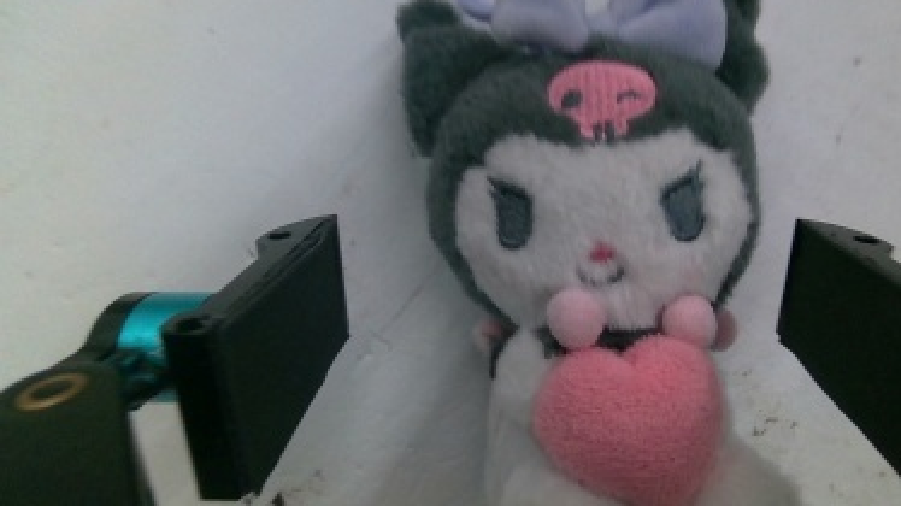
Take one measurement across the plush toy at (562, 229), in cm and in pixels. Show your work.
Actual size ≈ 5.8 cm
Edge pixels: (434, 238), (756, 216)
Size in pixels = √((756 − 434)² + (238 − 216)²) = 323 px
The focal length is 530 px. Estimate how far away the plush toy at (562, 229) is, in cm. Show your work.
Distance = focal length × actual size ÷ size in pixels = 530 × 5.8 ÷ 323 = 9.5 cm
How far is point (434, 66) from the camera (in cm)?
11.6
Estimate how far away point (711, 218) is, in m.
0.088
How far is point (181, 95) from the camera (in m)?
0.138
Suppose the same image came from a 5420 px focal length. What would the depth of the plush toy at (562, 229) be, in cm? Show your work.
Distance = focal length × actual size ÷ size in pixels = 5420 × 5.8 ÷ 323 = 97.3 cm
